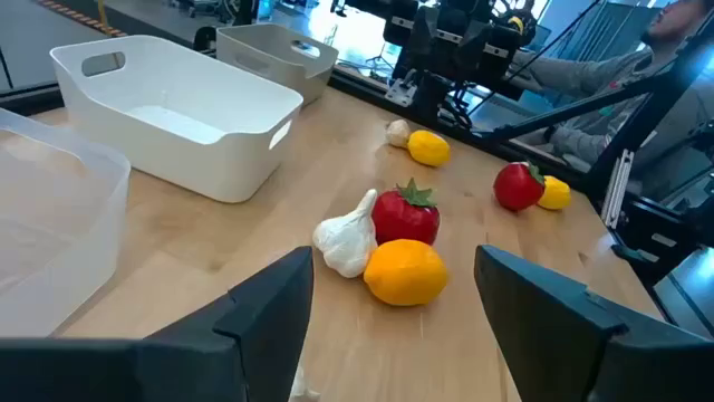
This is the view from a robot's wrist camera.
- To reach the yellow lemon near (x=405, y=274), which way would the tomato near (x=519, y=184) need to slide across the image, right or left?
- Left
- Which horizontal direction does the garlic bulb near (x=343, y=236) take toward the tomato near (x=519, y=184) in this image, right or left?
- Right
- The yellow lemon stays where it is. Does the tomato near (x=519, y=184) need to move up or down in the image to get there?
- Down
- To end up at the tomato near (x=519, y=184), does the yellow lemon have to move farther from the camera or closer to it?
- Farther
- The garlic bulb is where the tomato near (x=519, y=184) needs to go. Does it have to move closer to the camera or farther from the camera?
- Closer
